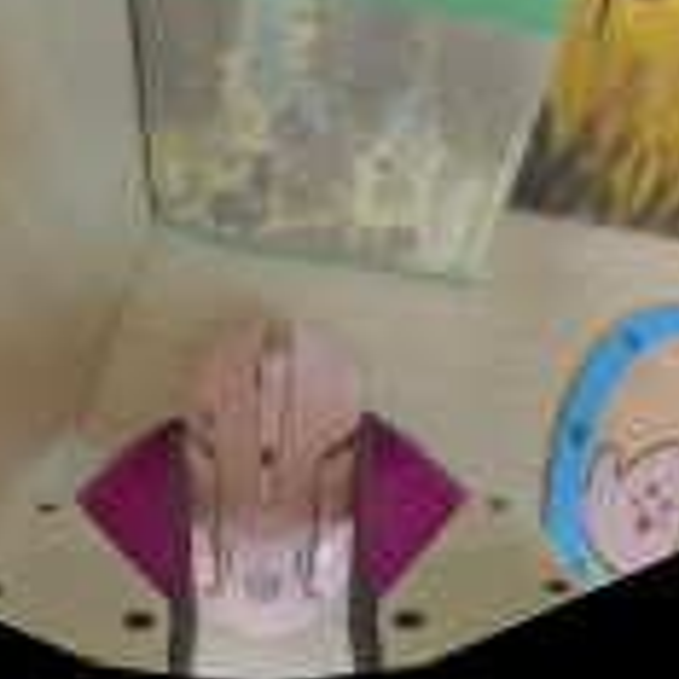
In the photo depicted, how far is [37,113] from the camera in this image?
124 millimetres

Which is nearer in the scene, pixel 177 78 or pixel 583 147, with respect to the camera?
pixel 177 78

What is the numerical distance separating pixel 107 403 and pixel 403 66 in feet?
0.611

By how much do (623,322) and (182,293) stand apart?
23.4 centimetres

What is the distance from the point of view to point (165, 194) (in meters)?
0.227

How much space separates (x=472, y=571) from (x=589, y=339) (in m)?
0.190

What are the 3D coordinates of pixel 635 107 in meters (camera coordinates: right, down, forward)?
(0.157, -0.105, 0.206)

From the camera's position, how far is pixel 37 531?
0.291 feet

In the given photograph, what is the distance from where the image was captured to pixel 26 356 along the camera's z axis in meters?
0.150

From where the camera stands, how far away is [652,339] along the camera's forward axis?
24.5cm

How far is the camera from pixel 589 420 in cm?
22.3

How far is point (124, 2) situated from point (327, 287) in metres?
0.158

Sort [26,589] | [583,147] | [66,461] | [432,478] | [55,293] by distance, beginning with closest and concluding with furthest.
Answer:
[26,589], [432,478], [55,293], [66,461], [583,147]

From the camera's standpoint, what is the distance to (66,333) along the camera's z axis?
0.582 feet

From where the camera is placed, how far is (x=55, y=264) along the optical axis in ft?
0.520

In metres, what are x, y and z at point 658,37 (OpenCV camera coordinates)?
(0.163, -0.128, 0.174)

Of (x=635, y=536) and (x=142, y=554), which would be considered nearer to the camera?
(x=142, y=554)

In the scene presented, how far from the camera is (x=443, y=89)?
173 millimetres

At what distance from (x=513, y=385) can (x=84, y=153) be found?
0.209m

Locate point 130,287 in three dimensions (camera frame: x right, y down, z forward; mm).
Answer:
(-101, -23, 232)

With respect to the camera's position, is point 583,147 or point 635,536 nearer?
point 635,536

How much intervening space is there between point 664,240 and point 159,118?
0.992 feet

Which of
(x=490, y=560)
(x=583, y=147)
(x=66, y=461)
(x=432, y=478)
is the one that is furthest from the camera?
(x=583, y=147)
